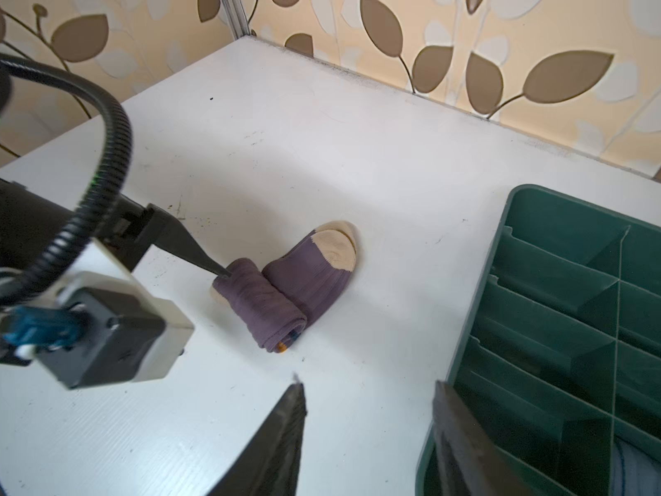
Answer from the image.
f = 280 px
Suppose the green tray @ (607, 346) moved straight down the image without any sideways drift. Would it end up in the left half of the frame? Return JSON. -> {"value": "no"}
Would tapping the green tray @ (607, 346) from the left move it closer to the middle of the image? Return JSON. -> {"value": "no"}
